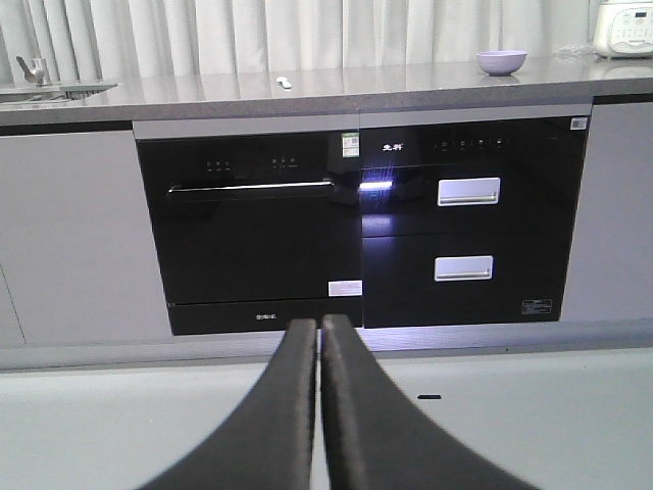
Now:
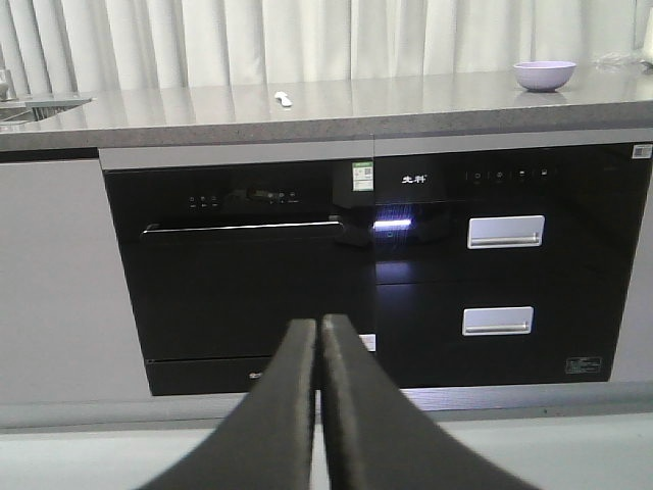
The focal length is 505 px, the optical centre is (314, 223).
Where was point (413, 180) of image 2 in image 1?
[392, 148]
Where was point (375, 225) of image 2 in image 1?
[362, 186]
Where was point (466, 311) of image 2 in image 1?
[437, 260]
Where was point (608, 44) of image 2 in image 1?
[566, 37]
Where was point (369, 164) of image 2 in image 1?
[356, 135]
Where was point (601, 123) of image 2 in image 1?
[544, 99]
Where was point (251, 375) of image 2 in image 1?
[257, 316]
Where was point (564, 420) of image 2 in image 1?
[522, 355]
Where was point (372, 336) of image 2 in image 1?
[359, 282]
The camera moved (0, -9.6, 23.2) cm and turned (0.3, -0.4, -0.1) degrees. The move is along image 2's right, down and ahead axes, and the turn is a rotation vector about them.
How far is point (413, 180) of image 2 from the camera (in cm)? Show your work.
Match in image 1: (392, 148)
Lens distortion: small
With the camera's turn undone = (392, 148) rotated by (-0.3, 0.4, 0.1) degrees = (396, 151)
Parallax in y = 151 - 180 = -29 px
Pixels from centre = 151 - 223 = -72 px
Depth = (focal length * move down - pixels from centre * move ahead) / parallax = (505 * (-9.6) - (-72) * 23.2) / (-29) = (-4848 - (-1670.4)) / (-29) = -3177.6 / (-29) = 109.6 cm
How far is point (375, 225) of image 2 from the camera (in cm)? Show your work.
Match in image 1: (362, 186)
Lens distortion: small
With the camera's turn undone = (362, 186) rotated by (-0.3, 0.4, 0.1) degrees = (366, 189)
Parallax in y = 189 - 225 = -36 px
Pixels from centre = 189 - 223 = -34 px
Depth = (focal length * move down - pixels from centre * move ahead) / parallax = (505 * (-9.6) - (-34) * 23.2) / (-36) = (-4848 - (-788.8)) / (-36) = -4059.2 / (-36) = 112.8 cm
